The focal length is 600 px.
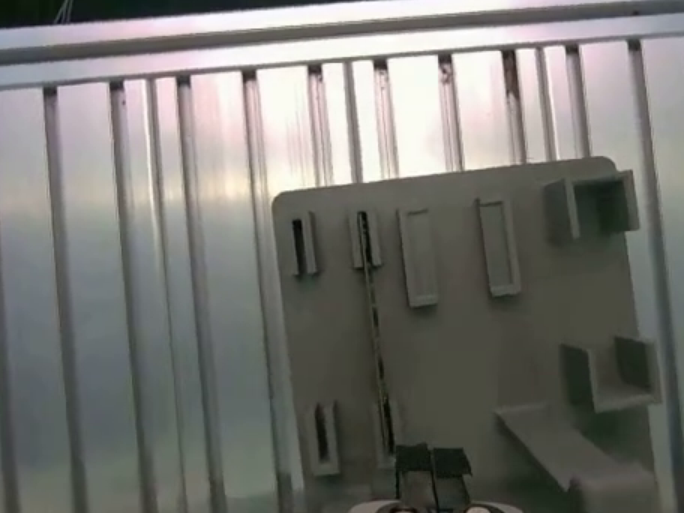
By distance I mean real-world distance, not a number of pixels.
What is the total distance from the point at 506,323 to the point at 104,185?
0.826 feet

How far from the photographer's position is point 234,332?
0.359 meters

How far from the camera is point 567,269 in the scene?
0.343 m

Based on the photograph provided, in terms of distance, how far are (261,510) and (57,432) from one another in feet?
0.419

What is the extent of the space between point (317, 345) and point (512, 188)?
0.147 m

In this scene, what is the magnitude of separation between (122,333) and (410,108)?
0.713 feet

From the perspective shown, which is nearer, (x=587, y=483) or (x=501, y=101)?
(x=587, y=483)

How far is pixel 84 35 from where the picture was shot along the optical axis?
1.189 feet

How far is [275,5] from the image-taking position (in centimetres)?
116.6

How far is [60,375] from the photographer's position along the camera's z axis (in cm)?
36.2

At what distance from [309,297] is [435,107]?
137 millimetres

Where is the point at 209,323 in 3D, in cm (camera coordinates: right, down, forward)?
(-7.8, 3.9, 36.1)

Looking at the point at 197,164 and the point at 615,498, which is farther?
the point at 197,164

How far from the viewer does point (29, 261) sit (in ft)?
1.196

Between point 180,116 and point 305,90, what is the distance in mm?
77

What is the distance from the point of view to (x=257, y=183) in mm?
363

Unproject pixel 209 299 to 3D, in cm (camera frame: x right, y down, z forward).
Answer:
(-7.8, 2.5, 36.0)

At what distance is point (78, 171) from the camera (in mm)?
364

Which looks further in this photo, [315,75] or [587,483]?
[315,75]

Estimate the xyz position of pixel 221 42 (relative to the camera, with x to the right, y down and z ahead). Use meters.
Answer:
(-0.073, -0.131, 0.365)

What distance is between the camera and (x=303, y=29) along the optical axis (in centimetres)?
36.0
